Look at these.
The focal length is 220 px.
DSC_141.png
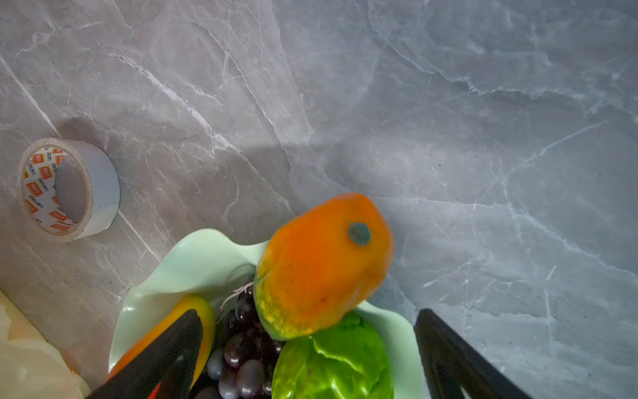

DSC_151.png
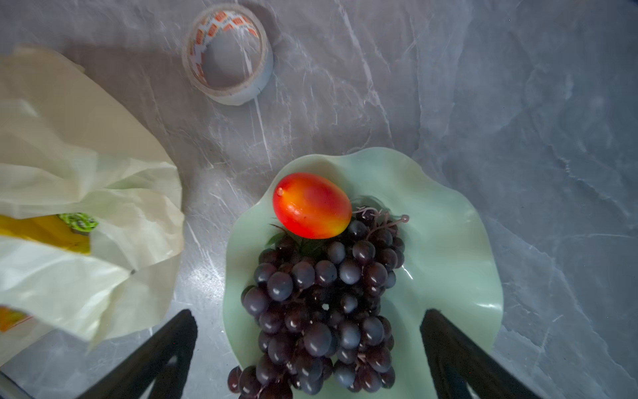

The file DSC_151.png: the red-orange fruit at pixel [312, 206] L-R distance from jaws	right 0.3cm
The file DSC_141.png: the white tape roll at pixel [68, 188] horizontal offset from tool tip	left 25.6cm
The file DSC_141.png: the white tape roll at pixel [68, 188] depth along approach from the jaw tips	15.6cm
